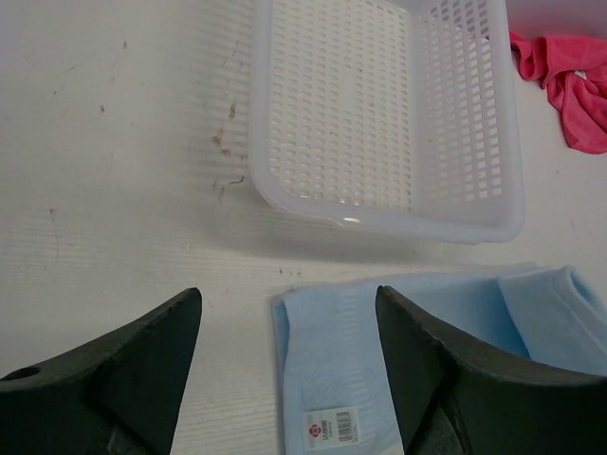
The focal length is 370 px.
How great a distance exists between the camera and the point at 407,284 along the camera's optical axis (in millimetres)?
396

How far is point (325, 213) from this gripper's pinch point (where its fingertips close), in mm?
107

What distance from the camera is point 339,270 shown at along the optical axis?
0.362m

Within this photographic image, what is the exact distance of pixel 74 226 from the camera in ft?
0.886

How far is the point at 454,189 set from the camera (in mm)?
391

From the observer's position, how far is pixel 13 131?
0.864 feet

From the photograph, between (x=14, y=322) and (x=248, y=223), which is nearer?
(x=14, y=322)

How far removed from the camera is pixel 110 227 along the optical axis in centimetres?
28.0

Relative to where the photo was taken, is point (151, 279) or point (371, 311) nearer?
point (151, 279)

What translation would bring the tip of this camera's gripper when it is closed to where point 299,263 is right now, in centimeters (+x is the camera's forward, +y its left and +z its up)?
(19.6, 0.2, -0.7)

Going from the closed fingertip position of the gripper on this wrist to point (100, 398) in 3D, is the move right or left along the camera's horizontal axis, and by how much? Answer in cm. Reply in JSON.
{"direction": "left", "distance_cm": 3.4}

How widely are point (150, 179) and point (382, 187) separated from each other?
9.19 inches

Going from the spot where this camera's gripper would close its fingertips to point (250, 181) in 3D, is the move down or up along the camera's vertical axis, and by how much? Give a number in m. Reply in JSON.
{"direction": "up", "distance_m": 0.069}

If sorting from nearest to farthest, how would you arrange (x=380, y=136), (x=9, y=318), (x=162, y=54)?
(x=9, y=318) < (x=162, y=54) < (x=380, y=136)

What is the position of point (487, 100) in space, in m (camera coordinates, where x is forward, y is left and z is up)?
(0.375, -0.182, 0.134)

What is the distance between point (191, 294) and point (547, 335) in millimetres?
380

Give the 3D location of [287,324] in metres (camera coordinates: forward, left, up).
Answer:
(0.329, 0.019, -0.084)

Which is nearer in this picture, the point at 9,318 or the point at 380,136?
the point at 9,318

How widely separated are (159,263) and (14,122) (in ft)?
0.469

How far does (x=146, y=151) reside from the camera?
301mm

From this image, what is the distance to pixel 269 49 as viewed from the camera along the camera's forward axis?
0.812 ft

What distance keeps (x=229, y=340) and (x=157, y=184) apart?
0.141m

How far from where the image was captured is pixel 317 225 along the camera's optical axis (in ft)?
1.180

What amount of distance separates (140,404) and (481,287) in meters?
0.434

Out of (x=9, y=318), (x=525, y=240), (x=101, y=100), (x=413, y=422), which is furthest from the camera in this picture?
(x=525, y=240)

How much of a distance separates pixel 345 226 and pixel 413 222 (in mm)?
61

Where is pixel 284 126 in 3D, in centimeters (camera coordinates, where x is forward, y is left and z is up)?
(35.9, 2.5, 10.1)
